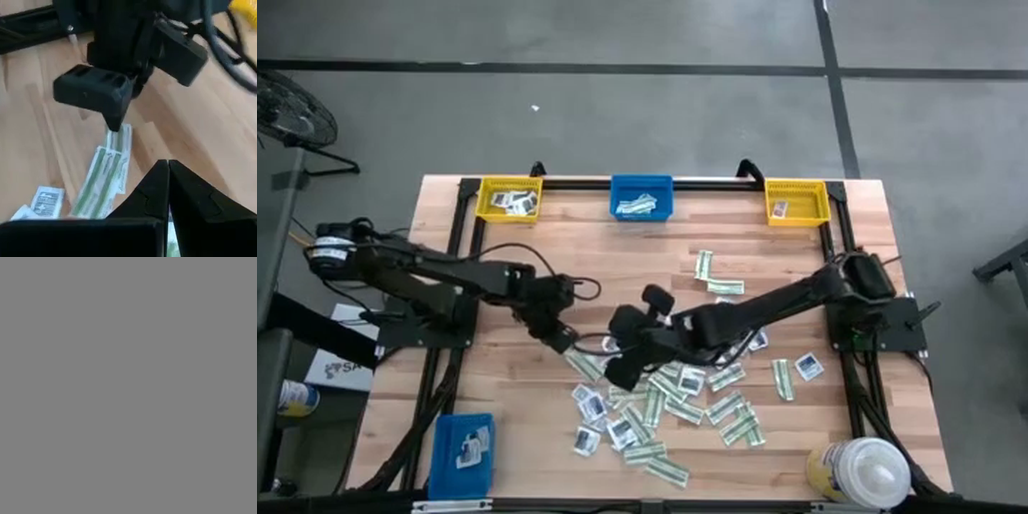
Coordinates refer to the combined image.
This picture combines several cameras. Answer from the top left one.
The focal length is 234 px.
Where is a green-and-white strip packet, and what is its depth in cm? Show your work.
Pixel: (107, 168)
Edge pixels: (86, 180), (116, 192)
Size in the image = √((116 − 86)² + (192 − 180)²) = 32 px
Physical size ≈ 3.9 cm
Depth = focal length × physical size ÷ size in the image = 234 × 3.9 ÷ 32 = 28.5 cm
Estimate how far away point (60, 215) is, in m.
0.25
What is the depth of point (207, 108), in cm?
33.2
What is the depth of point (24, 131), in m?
0.31
